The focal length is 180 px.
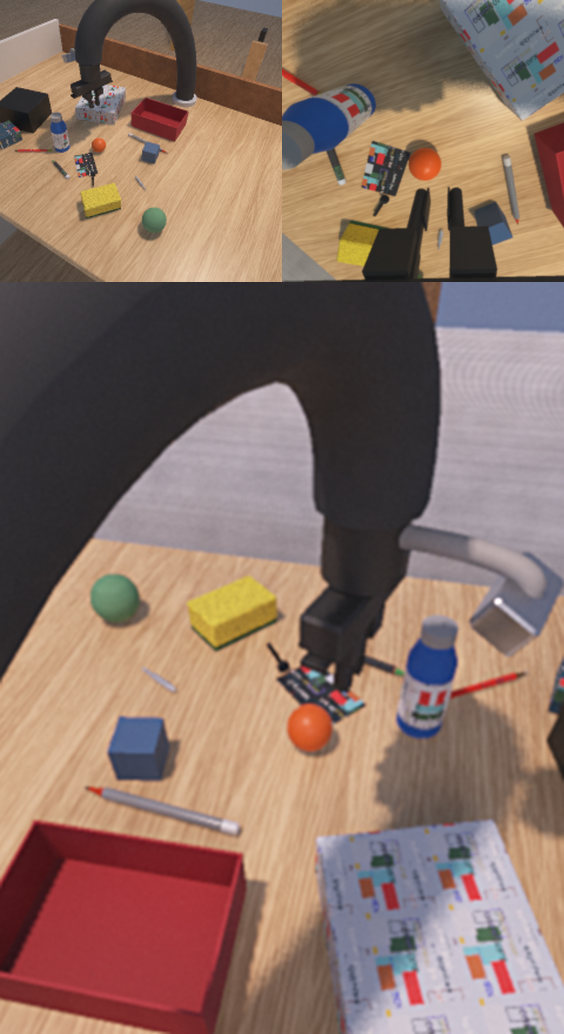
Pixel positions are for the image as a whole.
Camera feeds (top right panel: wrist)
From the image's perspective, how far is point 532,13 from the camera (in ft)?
0.443

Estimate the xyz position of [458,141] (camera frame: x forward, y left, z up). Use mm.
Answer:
(246, -49, -1)

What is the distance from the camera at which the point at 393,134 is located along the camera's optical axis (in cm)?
25.3

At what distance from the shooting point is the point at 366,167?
0.280m

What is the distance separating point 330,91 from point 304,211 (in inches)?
9.55

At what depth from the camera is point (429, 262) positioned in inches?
14.66

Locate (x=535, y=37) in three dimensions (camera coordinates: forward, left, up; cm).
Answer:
(14.1, -9.5, 8.7)

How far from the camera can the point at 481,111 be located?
22.4 centimetres

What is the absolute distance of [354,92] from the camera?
202 mm

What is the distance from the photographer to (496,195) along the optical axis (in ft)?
0.921

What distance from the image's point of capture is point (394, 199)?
11.97 inches

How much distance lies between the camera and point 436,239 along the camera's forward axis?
13.35 inches

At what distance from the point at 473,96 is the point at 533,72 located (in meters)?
0.075

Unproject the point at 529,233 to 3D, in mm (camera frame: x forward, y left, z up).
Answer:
(312, -196, -170)

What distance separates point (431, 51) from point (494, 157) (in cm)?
16.2
